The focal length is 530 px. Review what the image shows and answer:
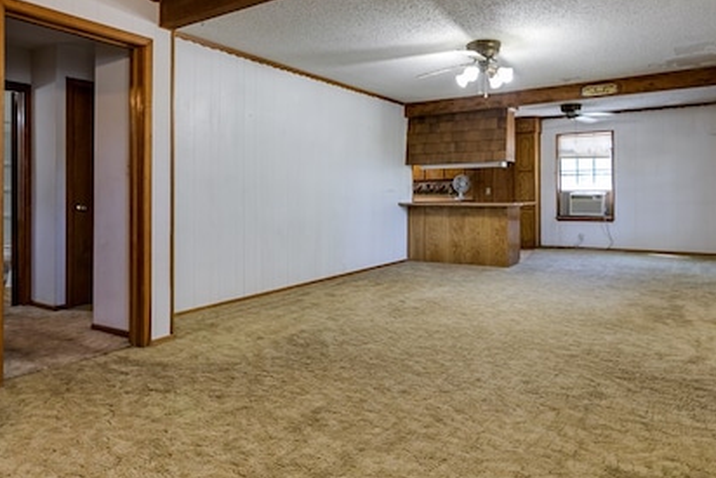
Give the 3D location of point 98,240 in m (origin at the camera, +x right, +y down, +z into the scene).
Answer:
(-2.02, 0.00, 4.14)

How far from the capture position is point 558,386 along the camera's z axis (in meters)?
3.01

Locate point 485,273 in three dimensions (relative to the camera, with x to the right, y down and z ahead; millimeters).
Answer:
(1630, 423, 6884)

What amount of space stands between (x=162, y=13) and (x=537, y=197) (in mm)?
7799

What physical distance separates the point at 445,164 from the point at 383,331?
4.43 meters

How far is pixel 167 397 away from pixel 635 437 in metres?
2.25

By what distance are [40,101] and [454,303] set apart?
4413 mm

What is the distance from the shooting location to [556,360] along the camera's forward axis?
3440 millimetres

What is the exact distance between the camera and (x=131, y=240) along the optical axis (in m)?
3.88

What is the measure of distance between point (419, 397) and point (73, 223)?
12.5 ft

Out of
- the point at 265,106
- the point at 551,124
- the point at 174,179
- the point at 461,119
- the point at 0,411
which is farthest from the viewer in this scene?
the point at 551,124

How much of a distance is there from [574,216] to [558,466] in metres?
8.16

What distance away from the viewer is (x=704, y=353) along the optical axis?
358cm

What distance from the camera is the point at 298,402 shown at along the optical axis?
2.81 m

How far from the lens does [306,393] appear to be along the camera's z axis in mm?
2926

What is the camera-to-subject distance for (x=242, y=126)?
5.24 meters

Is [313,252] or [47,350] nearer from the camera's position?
[47,350]

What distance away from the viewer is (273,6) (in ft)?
12.9

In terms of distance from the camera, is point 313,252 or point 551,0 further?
point 313,252

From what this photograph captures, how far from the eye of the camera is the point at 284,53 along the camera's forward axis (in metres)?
5.21

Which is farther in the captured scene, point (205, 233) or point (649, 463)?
point (205, 233)

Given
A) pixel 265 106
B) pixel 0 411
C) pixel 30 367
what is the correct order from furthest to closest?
1. pixel 265 106
2. pixel 30 367
3. pixel 0 411

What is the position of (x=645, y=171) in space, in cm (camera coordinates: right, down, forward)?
(485, -116, 892)
